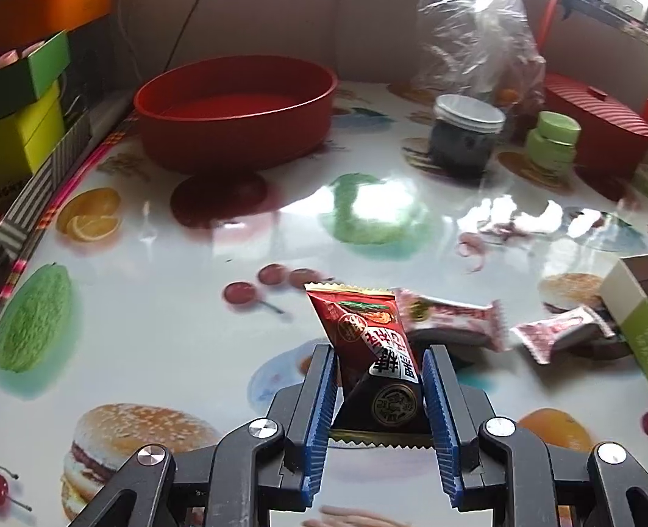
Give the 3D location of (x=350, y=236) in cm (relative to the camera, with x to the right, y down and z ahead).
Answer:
(1.9, -2.0, 27.2)

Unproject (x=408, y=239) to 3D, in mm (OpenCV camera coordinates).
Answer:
(62, -18, 272)

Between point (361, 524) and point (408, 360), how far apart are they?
9.5cm

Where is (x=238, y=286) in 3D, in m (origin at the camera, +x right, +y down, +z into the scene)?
(-0.055, 0.014, 0.236)

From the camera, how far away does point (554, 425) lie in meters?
0.169

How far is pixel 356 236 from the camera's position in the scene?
0.271 m

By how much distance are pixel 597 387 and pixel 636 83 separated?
0.706 meters

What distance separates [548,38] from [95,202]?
26.65 inches

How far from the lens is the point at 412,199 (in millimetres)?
307

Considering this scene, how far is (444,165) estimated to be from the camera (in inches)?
13.76

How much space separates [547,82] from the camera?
408mm

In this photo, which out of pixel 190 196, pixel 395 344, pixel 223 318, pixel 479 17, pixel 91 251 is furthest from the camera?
pixel 479 17

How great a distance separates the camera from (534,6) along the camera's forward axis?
1.398 feet

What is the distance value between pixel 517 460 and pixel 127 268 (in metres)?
0.255

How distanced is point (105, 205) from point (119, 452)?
8.35 inches

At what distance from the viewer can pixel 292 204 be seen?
295 millimetres

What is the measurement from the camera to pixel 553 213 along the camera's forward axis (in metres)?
0.310

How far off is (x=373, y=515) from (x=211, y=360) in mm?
117

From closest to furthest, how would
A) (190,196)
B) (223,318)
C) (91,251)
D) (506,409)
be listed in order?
(506,409) → (223,318) → (91,251) → (190,196)

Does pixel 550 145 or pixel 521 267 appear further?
pixel 550 145

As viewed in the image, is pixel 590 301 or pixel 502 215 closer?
pixel 590 301

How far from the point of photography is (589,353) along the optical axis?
0.201 meters

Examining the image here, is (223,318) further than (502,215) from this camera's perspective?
No
